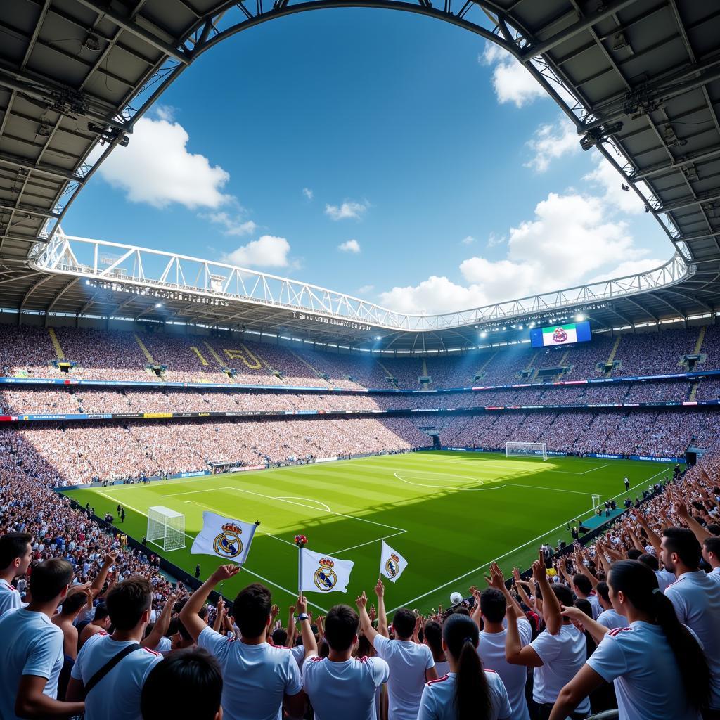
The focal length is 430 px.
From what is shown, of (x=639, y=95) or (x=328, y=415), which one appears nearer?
(x=639, y=95)

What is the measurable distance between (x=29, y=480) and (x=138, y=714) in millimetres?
32165

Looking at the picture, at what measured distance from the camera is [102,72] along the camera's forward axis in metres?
13.1

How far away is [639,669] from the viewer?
2.79 meters

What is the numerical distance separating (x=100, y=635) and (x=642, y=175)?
72.9 feet

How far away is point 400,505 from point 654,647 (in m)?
27.9

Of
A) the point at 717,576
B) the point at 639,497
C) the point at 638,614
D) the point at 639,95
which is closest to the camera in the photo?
the point at 638,614

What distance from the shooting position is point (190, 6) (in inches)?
444

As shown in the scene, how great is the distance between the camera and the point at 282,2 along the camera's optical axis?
444 inches

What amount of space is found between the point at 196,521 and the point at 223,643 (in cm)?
2539

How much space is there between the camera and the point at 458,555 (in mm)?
20359

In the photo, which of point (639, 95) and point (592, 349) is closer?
point (639, 95)

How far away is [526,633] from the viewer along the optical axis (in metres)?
4.27

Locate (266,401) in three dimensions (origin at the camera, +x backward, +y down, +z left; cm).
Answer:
(-5516, 534, 1189)

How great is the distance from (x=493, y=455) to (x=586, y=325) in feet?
65.5

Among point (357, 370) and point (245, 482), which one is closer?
point (245, 482)

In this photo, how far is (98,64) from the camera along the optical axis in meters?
12.6

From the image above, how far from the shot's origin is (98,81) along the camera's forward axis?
13.3 meters

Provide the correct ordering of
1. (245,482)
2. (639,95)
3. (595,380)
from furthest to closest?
(595,380), (245,482), (639,95)

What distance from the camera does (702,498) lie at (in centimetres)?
982

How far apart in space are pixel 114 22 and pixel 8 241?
18860mm

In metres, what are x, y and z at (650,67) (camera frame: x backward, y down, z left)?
(-13.19, -8.91, -8.85)

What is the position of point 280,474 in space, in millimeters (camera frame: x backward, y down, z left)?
(-41312, 10987, 7560)
